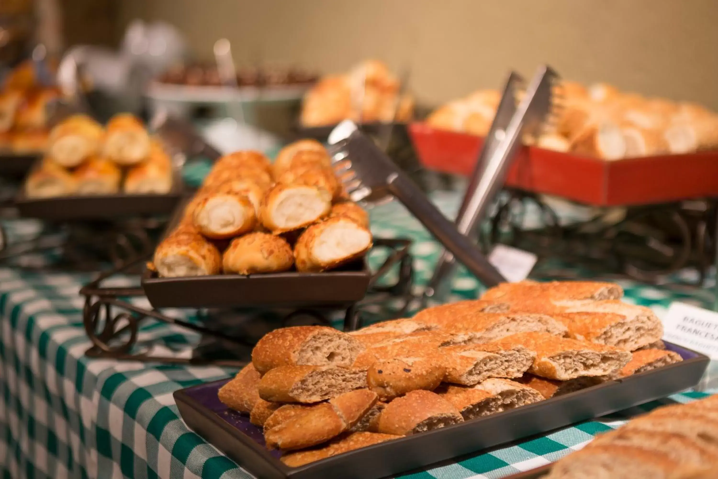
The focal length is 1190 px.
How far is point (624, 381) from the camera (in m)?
0.799
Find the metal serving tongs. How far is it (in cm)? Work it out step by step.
Position in the image: (501, 160)
Endpoints: (423, 298), (553, 72)
Size in the image = sqrt((553 - 423)^2 + (298 - 72)^2) = 261 px
Physical size: about 23.6 cm
Distance from the camera = focal length * physical size / size in the image = 1190 * 23.6 / 261 = 107.6 cm
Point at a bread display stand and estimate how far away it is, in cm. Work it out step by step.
Position in the image: (238, 294)
Endpoints: (85, 320), (410, 280)
Size in the image = sqrt((410 - 85)^2 + (320 - 280)^2) = 327 px
Physical size: about 25.1 cm
Distance from the camera = focal length * physical size / size in the image = 1190 * 25.1 / 327 = 91.3 cm
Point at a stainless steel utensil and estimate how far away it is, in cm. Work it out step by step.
Position in the image: (396, 185)
Endpoints: (330, 134), (502, 281)
Size in the image = sqrt((502 - 330)^2 + (281 - 134)^2) = 226 px
Physical size: about 18.3 cm
Distance from the camera = focal length * physical size / size in the image = 1190 * 18.3 / 226 = 96.4 cm
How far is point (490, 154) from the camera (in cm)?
110.0
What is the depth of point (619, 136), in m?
1.064
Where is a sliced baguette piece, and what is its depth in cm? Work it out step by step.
Position in the image: (554, 291)
Endpoints: (481, 296), (622, 289)
Size in the image = sqrt((622 - 481)^2 + (296 - 289)^2) = 141 px
Physical size: about 10.6 cm
Distance from the camera = focal length * physical size / size in the image = 1190 * 10.6 / 141 = 89.5 cm
